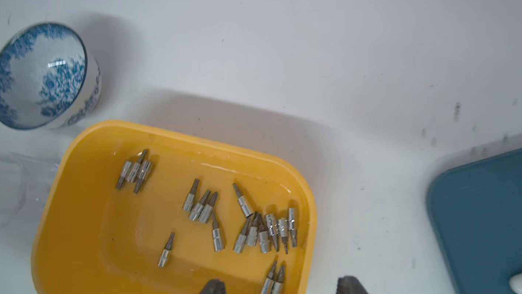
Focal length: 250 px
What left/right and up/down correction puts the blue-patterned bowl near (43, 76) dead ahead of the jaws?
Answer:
10.8 inches to the left, 0.8 inches up.
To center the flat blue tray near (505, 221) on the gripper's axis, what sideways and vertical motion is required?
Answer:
9.4 inches to the right, 3.4 inches down.
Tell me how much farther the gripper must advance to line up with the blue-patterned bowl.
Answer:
Approx. 9.6 inches.
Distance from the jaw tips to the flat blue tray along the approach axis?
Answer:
Approx. 4.9 inches.
